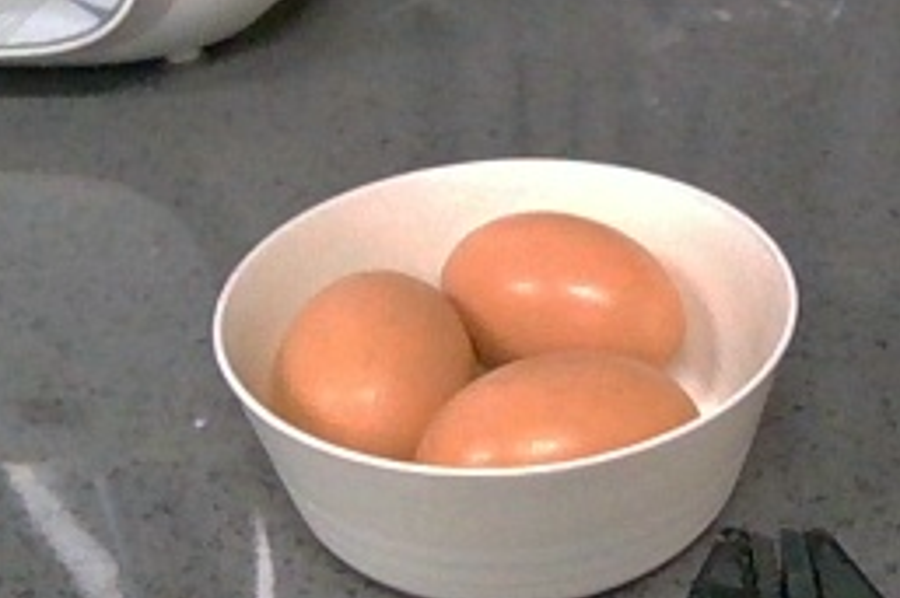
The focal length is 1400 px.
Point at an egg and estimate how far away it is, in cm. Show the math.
Pixel: (541, 281)
Endpoints: (442, 285), (677, 289)
Size in the image = √((677 - 442)² + (289 - 285)²) = 235 px
True size ≈ 5.3 cm
Distance = focal length · true size / size in the image = 1400 · 5.3 / 235 = 31.6 cm
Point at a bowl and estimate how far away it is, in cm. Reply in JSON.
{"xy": [520, 536], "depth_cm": 25.2}
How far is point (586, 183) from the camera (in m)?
0.336
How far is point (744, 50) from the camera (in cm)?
53.2
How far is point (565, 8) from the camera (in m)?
0.576
